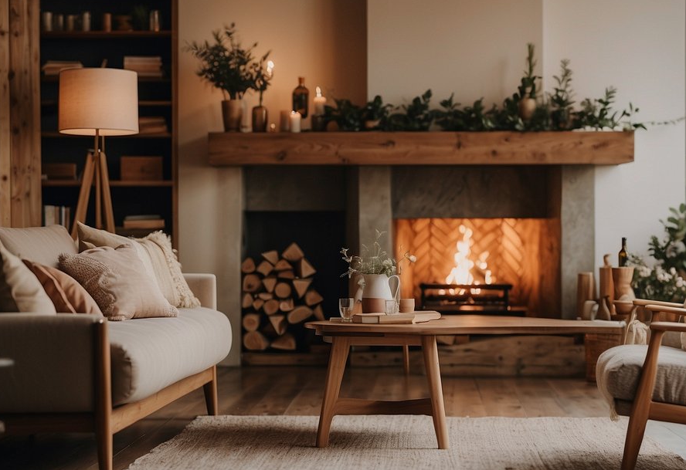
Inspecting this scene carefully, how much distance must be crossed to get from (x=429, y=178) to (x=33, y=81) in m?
2.77

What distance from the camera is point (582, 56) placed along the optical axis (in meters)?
5.77

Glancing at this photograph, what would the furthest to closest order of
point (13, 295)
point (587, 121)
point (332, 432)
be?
point (587, 121)
point (332, 432)
point (13, 295)

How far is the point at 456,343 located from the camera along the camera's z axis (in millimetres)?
5460

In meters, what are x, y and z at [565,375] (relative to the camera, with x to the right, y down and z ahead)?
(1.44, 0.91, 5.34)

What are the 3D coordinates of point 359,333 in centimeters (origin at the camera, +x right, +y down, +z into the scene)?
(7, 39, 331)

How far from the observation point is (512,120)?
535 centimetres

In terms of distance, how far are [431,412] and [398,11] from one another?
323cm

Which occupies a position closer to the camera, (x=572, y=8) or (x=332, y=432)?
(x=332, y=432)

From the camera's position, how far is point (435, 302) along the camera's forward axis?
19.2 ft

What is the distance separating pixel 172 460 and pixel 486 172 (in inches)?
134

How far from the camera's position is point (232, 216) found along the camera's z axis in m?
5.84

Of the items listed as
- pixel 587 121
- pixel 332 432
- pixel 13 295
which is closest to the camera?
pixel 13 295

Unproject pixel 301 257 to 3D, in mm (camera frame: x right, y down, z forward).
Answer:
(-289, 158, 5887)

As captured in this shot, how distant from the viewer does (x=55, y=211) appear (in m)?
5.83

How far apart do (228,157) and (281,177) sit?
0.50 m

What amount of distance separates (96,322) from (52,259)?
0.98 m

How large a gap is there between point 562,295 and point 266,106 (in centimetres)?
241

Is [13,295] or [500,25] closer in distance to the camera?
[13,295]

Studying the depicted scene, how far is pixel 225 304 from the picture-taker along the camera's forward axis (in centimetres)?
583

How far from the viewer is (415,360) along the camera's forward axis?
5575mm

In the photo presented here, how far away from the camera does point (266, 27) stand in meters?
5.93
